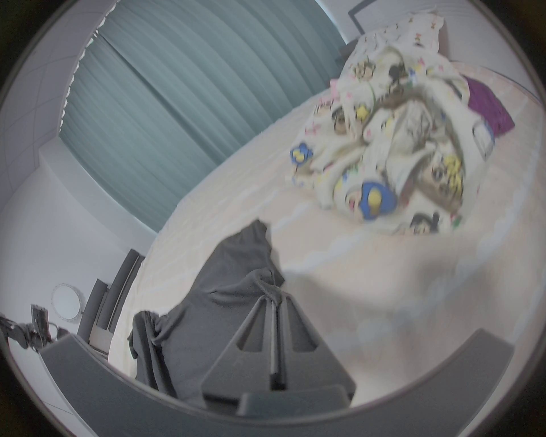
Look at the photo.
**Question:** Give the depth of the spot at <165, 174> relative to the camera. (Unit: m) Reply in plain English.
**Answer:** The camera is 1.477 m from the spot at <165, 174>.

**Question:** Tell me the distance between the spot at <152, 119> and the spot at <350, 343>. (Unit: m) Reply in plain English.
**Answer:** Best guess: 1.914 m.

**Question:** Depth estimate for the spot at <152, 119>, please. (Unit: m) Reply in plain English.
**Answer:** About 1.035 m from the camera.

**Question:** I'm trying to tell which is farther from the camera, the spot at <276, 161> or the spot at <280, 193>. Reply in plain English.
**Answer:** The spot at <276, 161> is more distant.

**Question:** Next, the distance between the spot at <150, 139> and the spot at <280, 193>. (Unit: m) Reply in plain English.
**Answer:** They're about 1.798 m apart.

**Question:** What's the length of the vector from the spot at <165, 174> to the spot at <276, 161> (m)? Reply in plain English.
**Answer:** Around 1.731 m, point to point.

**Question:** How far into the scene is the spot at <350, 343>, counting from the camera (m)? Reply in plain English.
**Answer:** 0.081 m, roughly.

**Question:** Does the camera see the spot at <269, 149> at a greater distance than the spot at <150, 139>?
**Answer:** nope

